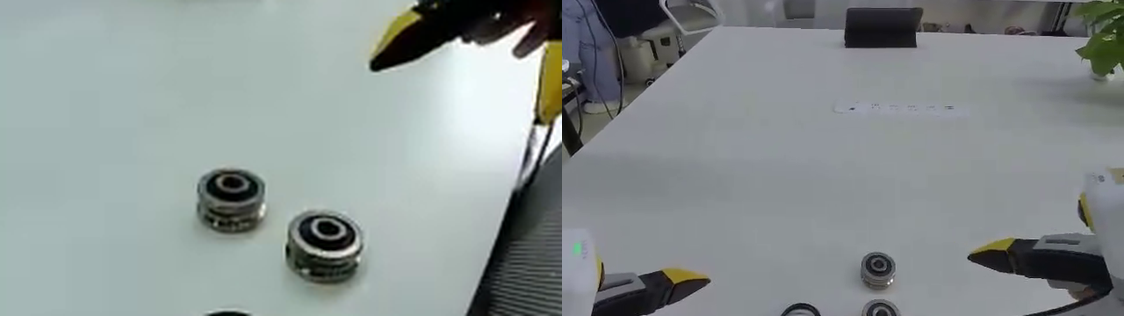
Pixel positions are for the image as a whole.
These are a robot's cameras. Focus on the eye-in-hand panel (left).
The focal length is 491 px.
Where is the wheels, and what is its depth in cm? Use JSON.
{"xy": [326, 247], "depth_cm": 25.4}
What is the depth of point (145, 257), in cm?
25.8
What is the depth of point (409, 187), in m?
0.347
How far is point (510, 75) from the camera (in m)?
0.621
